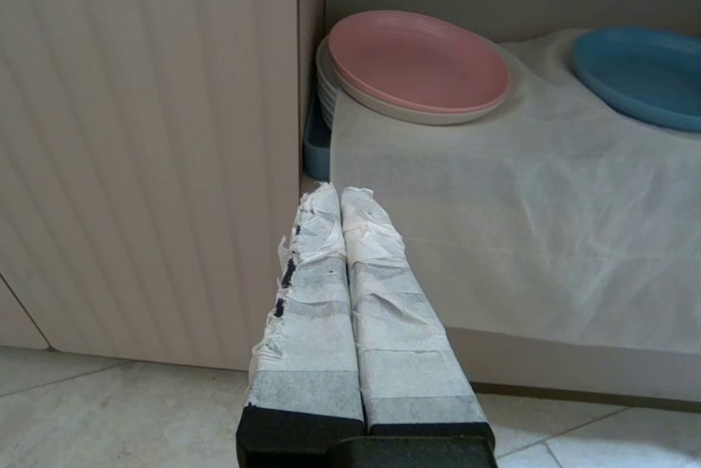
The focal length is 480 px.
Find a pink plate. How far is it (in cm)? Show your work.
Pixel: (417, 61)
Edge pixels: (329, 43), (508, 81)
Span in the image = sqrt((508 - 329)^2 + (81 - 43)^2) = 183 px
True span: about 19.5 cm
Distance = focal length * true span / span in the image = 480 * 19.5 / 183 = 51.1 cm
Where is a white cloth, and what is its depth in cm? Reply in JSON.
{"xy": [579, 214], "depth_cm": 47.3}
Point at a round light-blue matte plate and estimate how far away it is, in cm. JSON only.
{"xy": [660, 74], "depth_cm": 54.0}
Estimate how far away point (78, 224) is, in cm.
54.1
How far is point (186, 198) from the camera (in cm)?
49.4
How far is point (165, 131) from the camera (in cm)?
43.5
